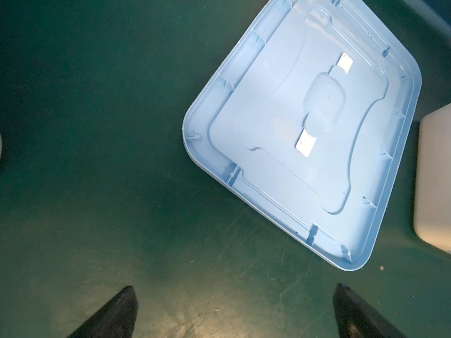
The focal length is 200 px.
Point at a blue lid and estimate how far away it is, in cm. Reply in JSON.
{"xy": [297, 122], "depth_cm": 22.8}
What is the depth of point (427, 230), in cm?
24.2
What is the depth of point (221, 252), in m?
0.18
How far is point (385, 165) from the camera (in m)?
0.26
